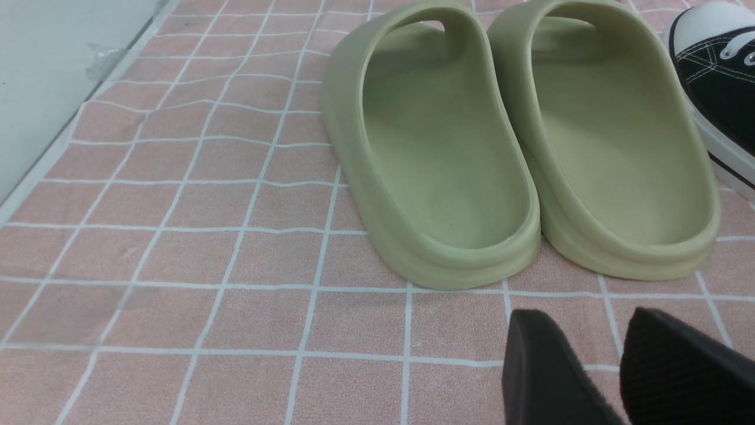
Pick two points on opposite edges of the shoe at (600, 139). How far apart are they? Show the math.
True size ≈ 10.3 cm
Edges: (527, 162), (689, 113)
Size in pixels = √((689 − 527)² + (162 − 113)²) = 169 px
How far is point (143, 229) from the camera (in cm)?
35.0
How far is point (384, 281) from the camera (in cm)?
30.6
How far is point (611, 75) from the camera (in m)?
0.35
